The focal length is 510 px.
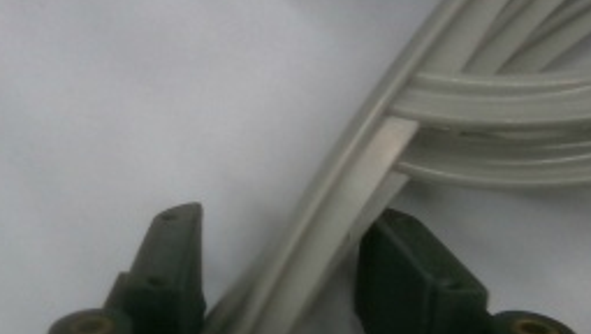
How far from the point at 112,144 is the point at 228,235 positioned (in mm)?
38

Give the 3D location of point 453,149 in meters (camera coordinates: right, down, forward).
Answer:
(0.026, -0.003, 0.089)

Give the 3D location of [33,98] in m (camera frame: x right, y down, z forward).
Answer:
(-0.070, -0.018, 0.129)

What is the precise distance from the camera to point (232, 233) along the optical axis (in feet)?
0.389

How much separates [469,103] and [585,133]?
0.022 meters

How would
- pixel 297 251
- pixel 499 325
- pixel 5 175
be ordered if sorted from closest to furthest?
pixel 499 325, pixel 297 251, pixel 5 175

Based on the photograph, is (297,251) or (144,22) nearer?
(297,251)

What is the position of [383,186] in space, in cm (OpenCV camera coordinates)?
(1.5, 0.4, 8.9)

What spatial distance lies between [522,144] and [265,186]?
0.055 m

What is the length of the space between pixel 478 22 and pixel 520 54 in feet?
0.052

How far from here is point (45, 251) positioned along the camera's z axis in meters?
0.119

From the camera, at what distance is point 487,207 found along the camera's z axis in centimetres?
11.8

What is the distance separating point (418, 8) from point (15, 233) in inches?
4.54

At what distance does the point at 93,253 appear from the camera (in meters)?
0.119

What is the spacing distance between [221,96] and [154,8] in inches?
1.24

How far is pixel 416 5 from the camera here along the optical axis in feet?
0.427

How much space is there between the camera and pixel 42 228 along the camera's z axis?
0.121 m

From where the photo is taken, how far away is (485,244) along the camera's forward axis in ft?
0.380

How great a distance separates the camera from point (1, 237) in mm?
121

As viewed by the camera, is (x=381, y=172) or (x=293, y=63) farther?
(x=293, y=63)

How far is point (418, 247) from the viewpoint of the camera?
8.0 centimetres

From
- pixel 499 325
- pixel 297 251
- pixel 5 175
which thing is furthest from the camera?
pixel 5 175

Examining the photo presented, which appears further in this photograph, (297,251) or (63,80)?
(63,80)
